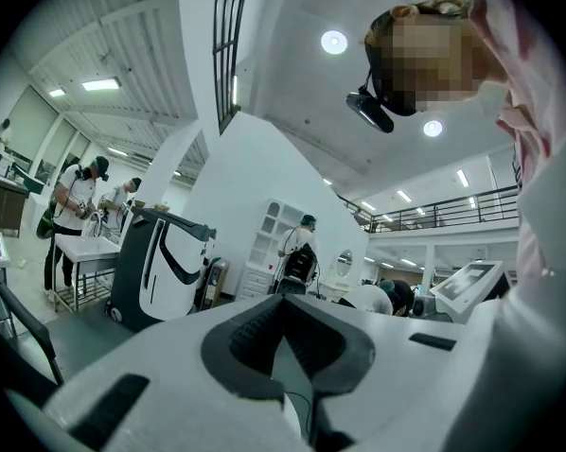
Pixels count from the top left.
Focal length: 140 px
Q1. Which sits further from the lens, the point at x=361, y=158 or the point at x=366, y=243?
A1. point at x=361, y=158

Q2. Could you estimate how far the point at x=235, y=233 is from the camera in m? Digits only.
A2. 2.29

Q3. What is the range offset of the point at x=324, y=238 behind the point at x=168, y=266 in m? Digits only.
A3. 1.98

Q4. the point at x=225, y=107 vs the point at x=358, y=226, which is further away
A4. point at x=358, y=226

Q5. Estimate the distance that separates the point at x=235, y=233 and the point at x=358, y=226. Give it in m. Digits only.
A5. 2.79

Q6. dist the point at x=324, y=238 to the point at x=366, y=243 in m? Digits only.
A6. 1.36

